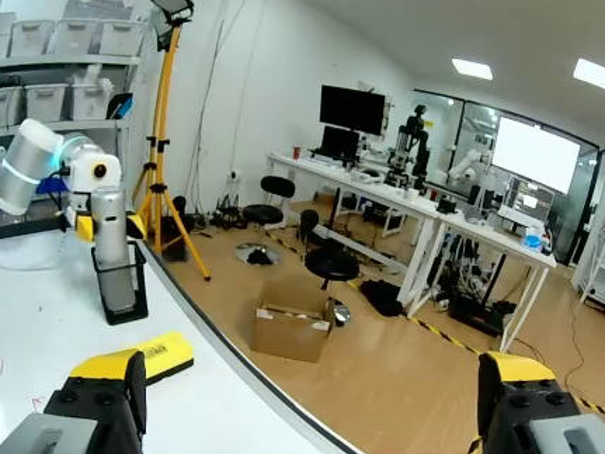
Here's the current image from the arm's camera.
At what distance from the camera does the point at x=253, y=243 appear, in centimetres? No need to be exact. Close to 254 centimetres.
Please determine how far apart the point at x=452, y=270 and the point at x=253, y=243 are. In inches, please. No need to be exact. I get 70 inches.
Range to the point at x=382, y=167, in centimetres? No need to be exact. The depth is 285 centimetres.
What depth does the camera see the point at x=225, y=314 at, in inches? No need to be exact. About 63 inches.
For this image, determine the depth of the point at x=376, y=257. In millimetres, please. 2393 millimetres.
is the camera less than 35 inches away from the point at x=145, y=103 no
